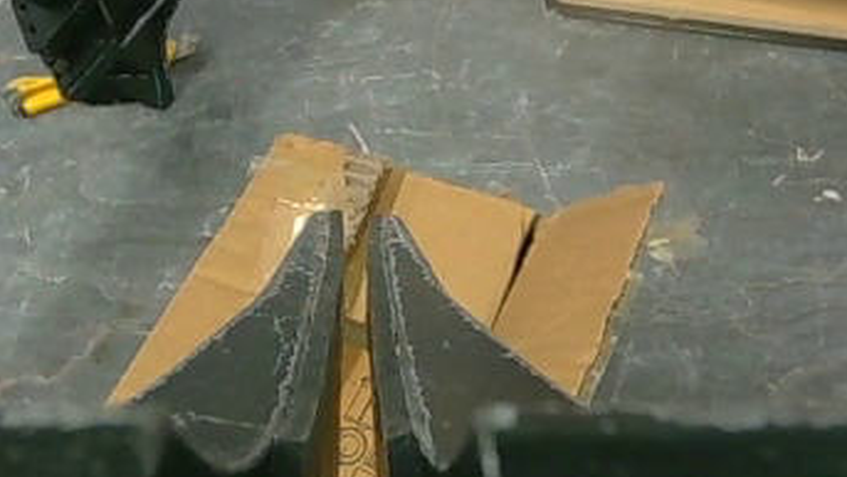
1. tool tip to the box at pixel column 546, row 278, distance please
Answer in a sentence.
Measured at the fingertips, my distance to the box at pixel column 546, row 278 is 0.161 m.
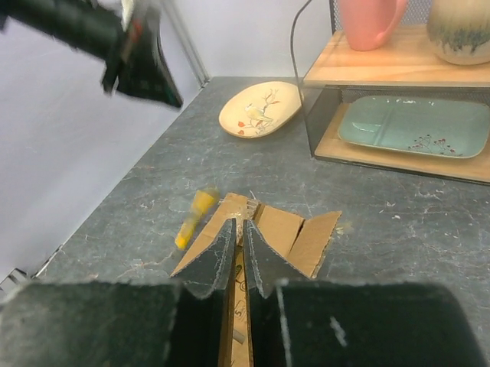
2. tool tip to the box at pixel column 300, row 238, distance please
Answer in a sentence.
Measured at the fingertips, my distance to the box at pixel column 300, row 238 is 0.185 m.
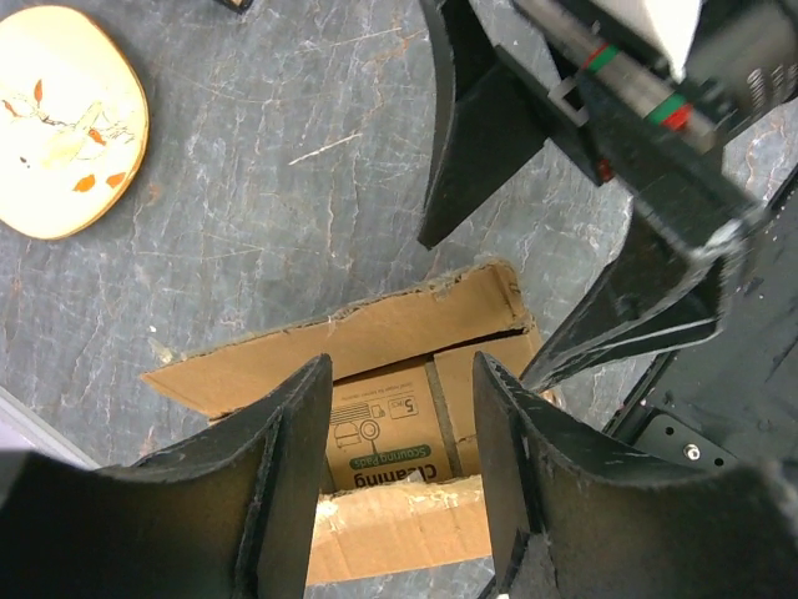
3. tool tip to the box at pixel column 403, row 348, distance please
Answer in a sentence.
Measured at the fingertips, my distance to the box is 0.116 m.
